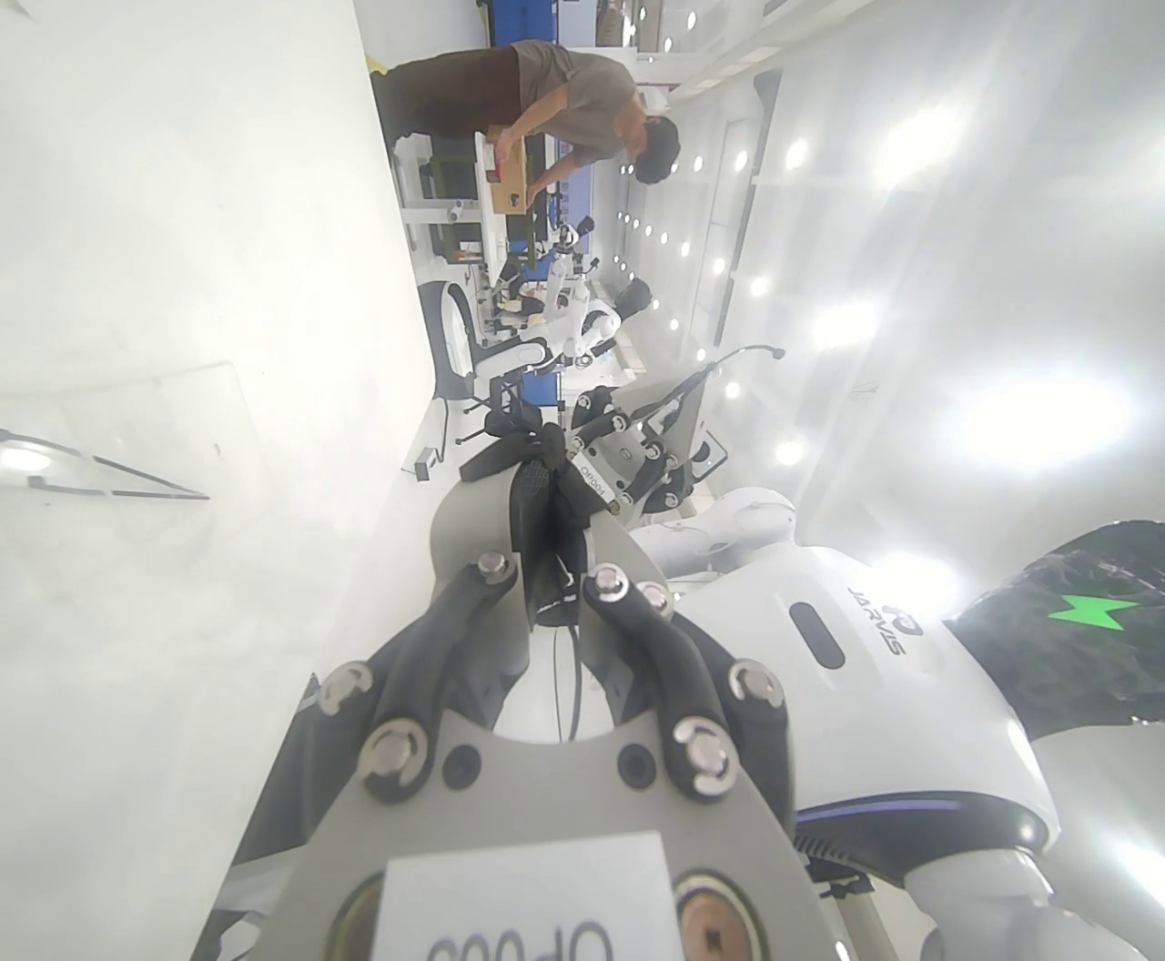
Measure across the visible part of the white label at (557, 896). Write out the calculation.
Physical span ≈ 3.5 cm
Endpoints: (382, 896), (672, 896)
Apparent span = 672 - 382 = 290 px
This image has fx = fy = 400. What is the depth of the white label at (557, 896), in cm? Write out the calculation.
Distance = focal length · physical span / apparent span = 400 · 3.5 / 290 = 4.8 cm
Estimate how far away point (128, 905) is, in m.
0.203
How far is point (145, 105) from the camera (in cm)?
23.2
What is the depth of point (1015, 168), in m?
3.091
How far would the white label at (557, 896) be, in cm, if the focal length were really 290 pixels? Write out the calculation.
Distance = focal length · physical span / apparent span = 290 · 3.5 / 290 = 3.5 cm
